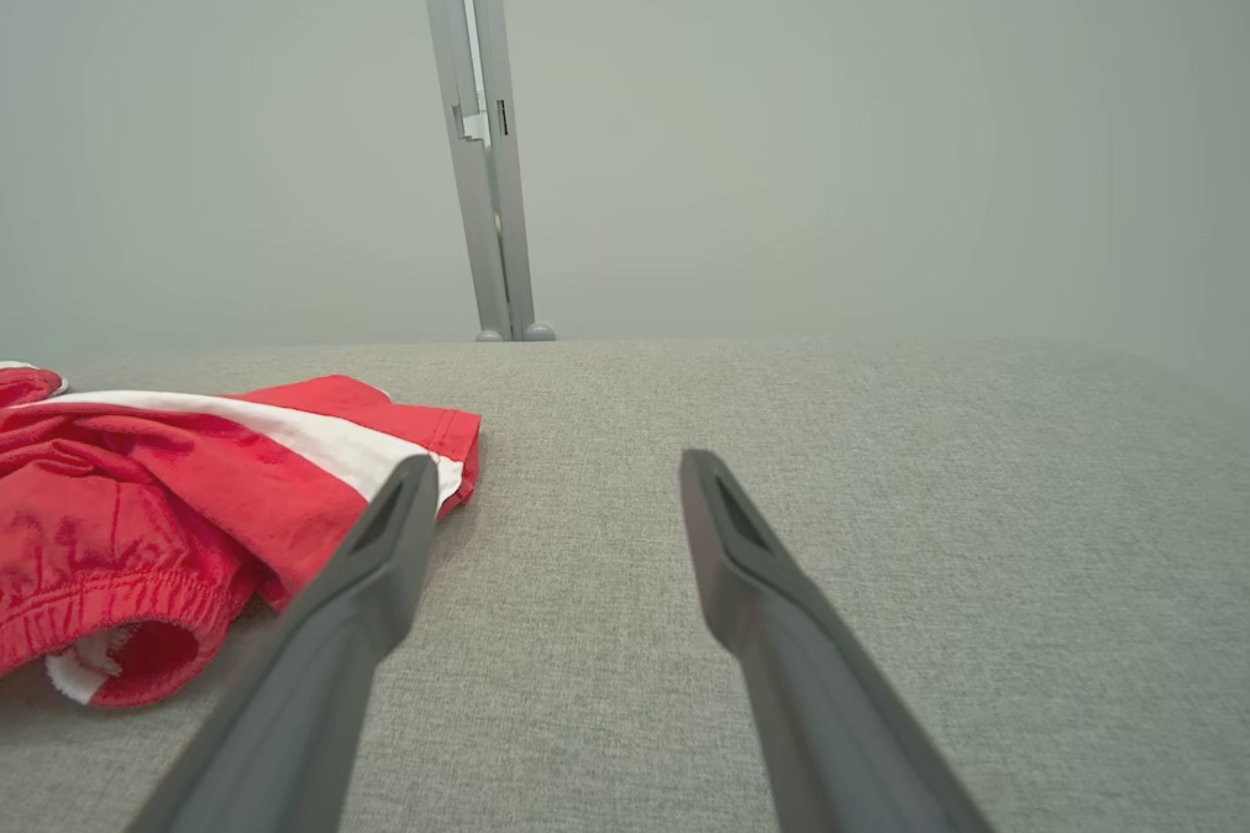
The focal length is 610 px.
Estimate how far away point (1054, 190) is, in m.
0.605
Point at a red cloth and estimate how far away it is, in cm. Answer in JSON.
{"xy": [77, 524], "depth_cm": 19.5}
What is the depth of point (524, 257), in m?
0.743
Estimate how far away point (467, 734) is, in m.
0.193
